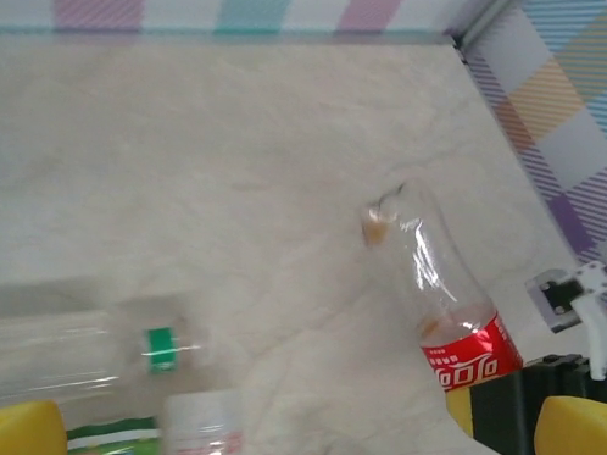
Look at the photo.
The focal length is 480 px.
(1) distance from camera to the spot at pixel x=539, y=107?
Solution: 72.1 centimeters or so.
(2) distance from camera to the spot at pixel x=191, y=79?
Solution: 51.0 centimeters or so.
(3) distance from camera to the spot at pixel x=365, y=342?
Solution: 45.3 centimeters or so.
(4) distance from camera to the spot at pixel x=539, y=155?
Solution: 73.4 centimeters or so.
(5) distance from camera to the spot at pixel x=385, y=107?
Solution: 61.3 centimeters or so.
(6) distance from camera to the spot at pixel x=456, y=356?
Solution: 34.1 centimeters or so.
